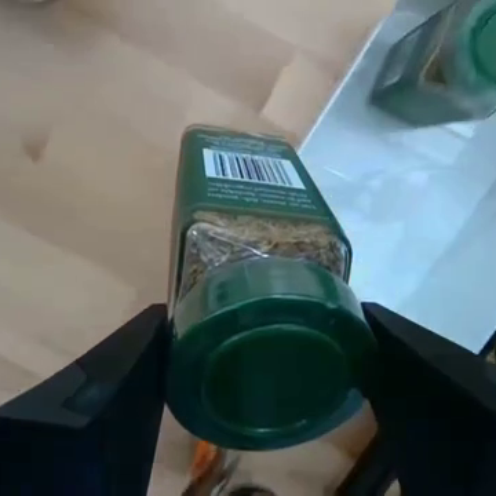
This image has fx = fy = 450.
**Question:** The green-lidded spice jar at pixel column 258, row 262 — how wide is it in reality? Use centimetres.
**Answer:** Approximately 4.2 centimetres.

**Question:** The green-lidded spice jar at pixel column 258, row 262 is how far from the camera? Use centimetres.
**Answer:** Approximately 9.3 centimetres.

